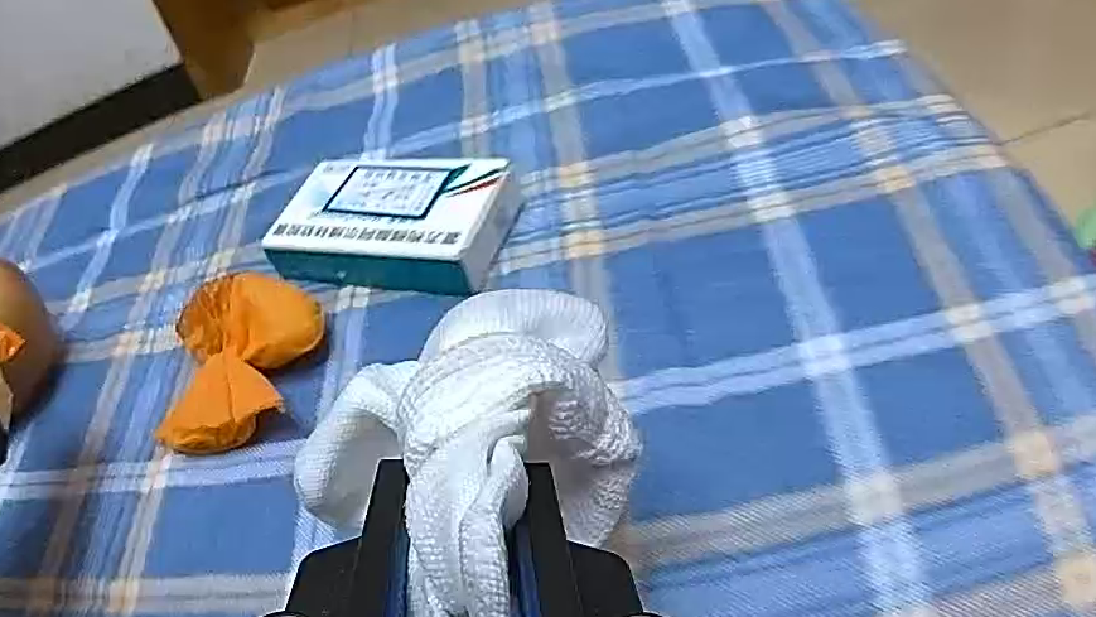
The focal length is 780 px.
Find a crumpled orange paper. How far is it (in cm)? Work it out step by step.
Position in the image: (237, 353)
Endpoints: (180, 450), (278, 278)
Size in pixels = √((278 - 180)² + (450 - 278)²) = 198 px
Physical size ≈ 6.7 cm
Distance = focal length × physical size / size in pixels = 780 × 6.7 / 198 = 26.4 cm
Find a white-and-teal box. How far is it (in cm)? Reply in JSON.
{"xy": [395, 227], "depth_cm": 27.0}
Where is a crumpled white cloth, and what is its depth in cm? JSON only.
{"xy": [489, 391], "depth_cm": 12.0}
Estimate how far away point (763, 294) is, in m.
0.226
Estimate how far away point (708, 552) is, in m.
0.175
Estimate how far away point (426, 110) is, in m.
0.354
